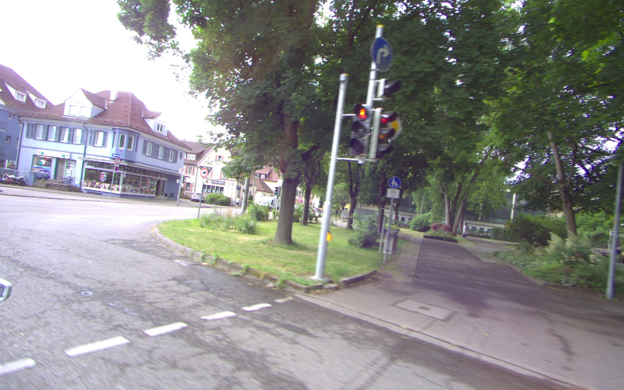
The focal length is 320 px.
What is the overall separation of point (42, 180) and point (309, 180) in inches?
1094

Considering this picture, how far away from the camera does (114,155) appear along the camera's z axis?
3115cm

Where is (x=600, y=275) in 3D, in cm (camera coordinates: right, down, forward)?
(910, 218, 1017)

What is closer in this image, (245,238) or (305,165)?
(305,165)

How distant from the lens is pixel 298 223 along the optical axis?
86.9 feet

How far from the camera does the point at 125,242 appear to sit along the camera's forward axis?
8.59 m

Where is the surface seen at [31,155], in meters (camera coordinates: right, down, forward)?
(-31.16, -5.17, 35.42)

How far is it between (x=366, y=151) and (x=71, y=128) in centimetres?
4035

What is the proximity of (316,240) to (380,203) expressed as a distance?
26.3 feet

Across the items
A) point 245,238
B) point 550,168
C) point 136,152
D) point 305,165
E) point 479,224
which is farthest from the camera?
point 479,224

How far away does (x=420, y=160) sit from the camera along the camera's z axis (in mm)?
20854

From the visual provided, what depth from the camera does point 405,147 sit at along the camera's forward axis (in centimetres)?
1689

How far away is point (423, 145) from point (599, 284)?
983 cm

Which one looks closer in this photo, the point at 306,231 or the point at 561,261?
the point at 561,261

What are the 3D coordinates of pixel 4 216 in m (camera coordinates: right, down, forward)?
(-9.79, 0.40, 10.17)

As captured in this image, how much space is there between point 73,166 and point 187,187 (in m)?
22.1

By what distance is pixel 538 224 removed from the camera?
34.9m

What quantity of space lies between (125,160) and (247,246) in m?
30.1

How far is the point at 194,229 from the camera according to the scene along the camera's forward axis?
45.4 feet

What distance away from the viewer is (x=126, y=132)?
110ft

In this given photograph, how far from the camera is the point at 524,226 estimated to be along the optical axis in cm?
3567

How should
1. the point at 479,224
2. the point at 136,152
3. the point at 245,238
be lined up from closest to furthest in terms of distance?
the point at 245,238
the point at 136,152
the point at 479,224
